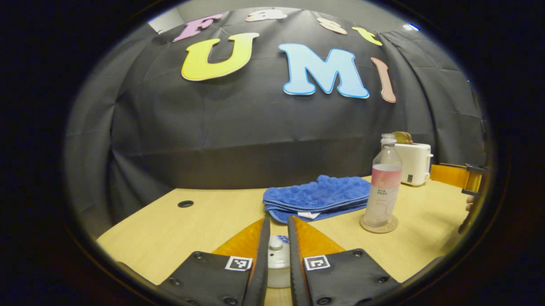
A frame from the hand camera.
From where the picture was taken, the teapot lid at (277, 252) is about 81 mm away.
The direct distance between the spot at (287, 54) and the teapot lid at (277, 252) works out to 690 mm.
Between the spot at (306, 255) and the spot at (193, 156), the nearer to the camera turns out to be the spot at (306, 255).
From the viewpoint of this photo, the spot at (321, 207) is 304 mm away.
